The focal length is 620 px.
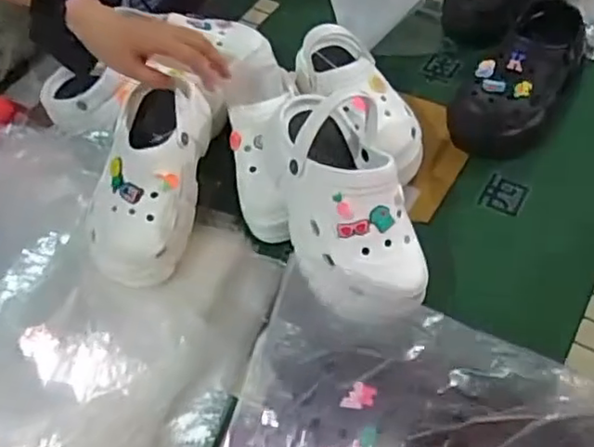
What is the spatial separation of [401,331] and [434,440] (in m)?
0.21

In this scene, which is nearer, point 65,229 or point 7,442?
point 7,442

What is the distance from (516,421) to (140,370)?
37.8cm

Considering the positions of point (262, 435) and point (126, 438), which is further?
point (126, 438)

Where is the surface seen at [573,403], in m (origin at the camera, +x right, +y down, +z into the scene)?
(0.199, 0.130, 0.430)

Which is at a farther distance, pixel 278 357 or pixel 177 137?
pixel 177 137

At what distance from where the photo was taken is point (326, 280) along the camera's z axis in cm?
62.9

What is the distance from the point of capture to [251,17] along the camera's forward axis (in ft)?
3.48

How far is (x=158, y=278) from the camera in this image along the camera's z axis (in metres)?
0.73

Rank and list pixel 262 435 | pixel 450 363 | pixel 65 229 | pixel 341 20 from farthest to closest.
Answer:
pixel 341 20 → pixel 65 229 → pixel 262 435 → pixel 450 363

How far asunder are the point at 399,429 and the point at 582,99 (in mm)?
555

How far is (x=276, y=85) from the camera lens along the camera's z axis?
0.79 metres

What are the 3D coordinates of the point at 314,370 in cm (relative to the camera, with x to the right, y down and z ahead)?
(1.7, 11.7, 51.8)

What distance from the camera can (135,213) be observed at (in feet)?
2.31

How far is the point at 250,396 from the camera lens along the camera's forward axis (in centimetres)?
53.0

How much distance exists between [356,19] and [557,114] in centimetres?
44.4

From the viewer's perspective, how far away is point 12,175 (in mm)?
872

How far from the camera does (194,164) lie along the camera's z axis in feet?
2.51

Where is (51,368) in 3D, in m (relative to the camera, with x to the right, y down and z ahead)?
(-0.236, 0.139, 0.682)

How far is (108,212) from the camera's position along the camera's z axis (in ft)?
2.34

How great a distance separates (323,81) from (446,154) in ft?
0.62

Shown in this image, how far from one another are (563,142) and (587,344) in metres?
0.27

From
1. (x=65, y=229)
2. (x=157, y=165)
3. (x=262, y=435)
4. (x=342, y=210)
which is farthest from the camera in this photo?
(x=65, y=229)
